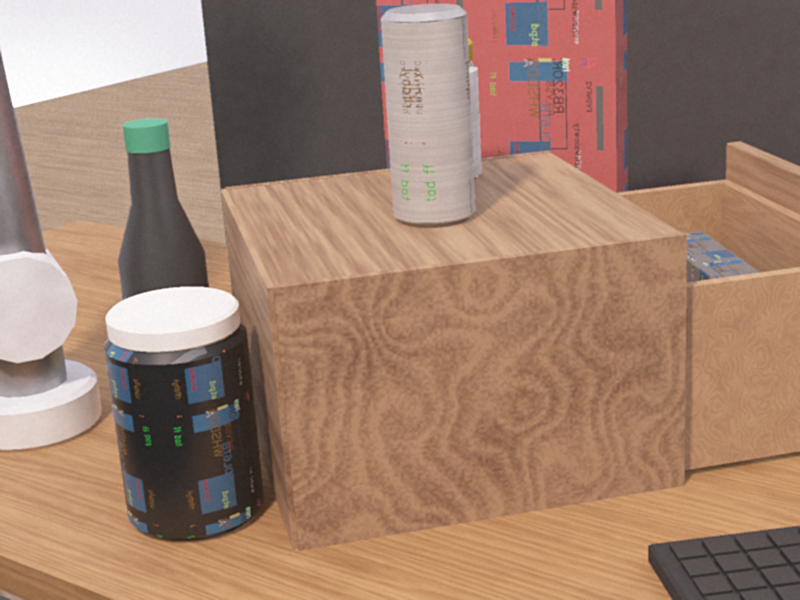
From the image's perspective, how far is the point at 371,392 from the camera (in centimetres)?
78.9

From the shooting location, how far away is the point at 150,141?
890mm

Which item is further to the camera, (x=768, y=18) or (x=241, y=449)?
(x=768, y=18)

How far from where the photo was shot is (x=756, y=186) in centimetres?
102.0

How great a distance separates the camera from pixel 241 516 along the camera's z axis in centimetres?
83.4

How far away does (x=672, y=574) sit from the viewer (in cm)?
73.3

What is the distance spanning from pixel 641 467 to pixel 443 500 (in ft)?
0.423

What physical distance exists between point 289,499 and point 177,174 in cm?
397.1

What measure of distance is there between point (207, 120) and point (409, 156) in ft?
15.859

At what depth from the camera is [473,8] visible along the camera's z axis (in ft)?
3.485

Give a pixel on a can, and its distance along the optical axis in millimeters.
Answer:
(429, 114), 825 millimeters

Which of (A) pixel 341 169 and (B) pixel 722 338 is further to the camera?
(A) pixel 341 169

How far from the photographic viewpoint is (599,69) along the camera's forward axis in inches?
41.24

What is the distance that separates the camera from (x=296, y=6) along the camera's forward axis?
63.57 inches

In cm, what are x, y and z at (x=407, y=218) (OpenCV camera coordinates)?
(0.5, -5.2, 85.4)

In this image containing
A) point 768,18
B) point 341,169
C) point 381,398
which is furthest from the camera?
point 341,169

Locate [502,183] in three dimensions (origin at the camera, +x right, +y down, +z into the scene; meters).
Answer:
(0.072, -0.082, 0.950)

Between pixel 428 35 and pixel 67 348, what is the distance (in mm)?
511
